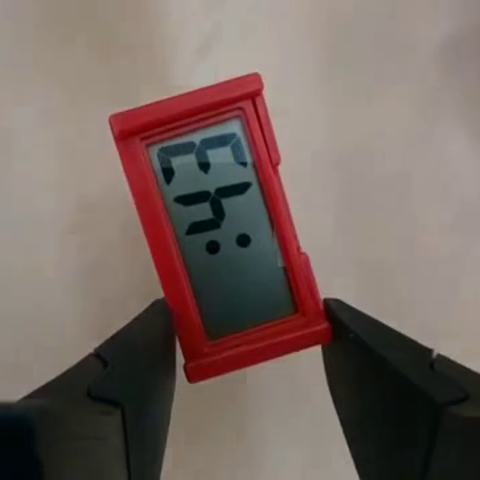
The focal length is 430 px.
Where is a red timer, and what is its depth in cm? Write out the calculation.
Pixel: (196, 138)
Endpoints: (183, 95), (263, 360)
Apparent span = sqrt((263 - 183)^2 + (360 - 95)^2) = 277 px
Real span: about 6.1 cm
Distance from the camera = focal length * real span / apparent span = 430 * 6.1 / 277 = 9.5 cm
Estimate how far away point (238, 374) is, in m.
0.141
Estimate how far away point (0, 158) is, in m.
0.142
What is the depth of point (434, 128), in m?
0.163
